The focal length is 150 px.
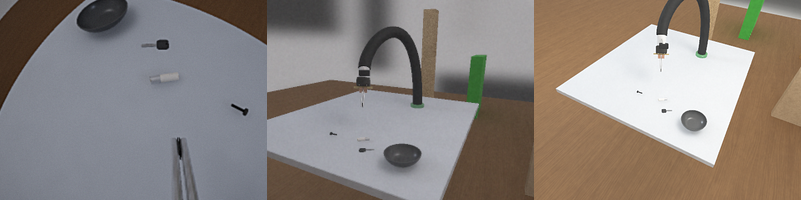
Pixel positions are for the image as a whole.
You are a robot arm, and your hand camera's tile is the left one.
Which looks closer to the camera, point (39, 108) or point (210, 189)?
point (210, 189)

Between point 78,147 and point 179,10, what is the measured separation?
38.3 cm

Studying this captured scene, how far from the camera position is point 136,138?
0.251 m

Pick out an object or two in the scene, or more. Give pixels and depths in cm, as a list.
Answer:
- key (158, 44): 30.2 cm
- bowl (102, 14): 37.2 cm
- bolt (240, 109): 22.1 cm
- battery (164, 77): 26.3 cm

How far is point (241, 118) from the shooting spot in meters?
0.224

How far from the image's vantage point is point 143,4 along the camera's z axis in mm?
365

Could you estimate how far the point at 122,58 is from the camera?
12.22 inches

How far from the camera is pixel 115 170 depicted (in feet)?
0.786

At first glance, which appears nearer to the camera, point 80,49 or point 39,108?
point 39,108

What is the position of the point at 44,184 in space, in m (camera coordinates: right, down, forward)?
(-0.194, 0.166, 0.254)

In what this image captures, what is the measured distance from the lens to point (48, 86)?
32.8 centimetres

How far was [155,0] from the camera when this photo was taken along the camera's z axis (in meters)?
0.366

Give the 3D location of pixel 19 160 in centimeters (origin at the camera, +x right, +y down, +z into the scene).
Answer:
(-28.0, 13.3, 28.4)

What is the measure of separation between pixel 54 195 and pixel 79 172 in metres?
0.085

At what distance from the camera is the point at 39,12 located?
1.933 m

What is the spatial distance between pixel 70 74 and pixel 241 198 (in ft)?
1.370

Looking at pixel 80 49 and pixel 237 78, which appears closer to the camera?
pixel 237 78

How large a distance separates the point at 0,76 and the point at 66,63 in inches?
85.33
